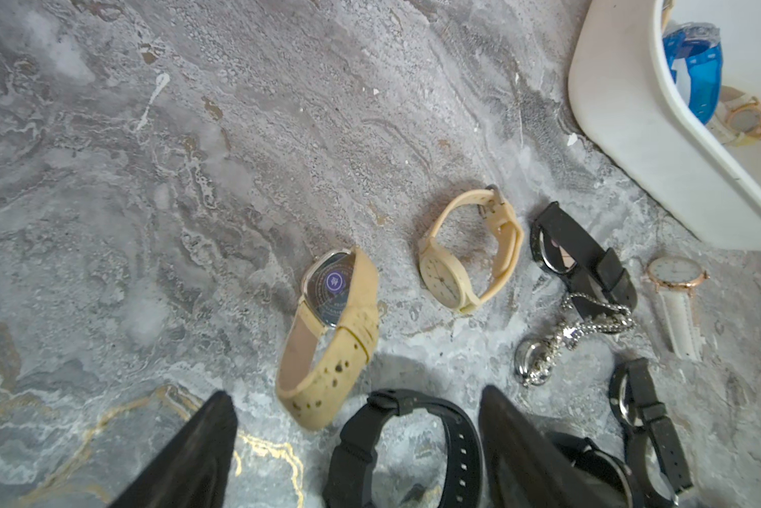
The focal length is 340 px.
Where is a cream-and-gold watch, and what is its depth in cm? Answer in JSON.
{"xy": [739, 124], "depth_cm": 30.0}
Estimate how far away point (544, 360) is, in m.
0.205
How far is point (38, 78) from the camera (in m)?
0.140
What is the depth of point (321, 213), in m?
0.177
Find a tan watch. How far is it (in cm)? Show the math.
Location: (441, 269)
Edges: (426, 286), (515, 213)
Span in pixels = sqrt((515 - 426)^2 + (286 - 213)^2) = 115 px
True span ≈ 6.3 cm
Depth = focal length * true span / span in pixels = 340 * 6.3 / 115 = 18.6 cm
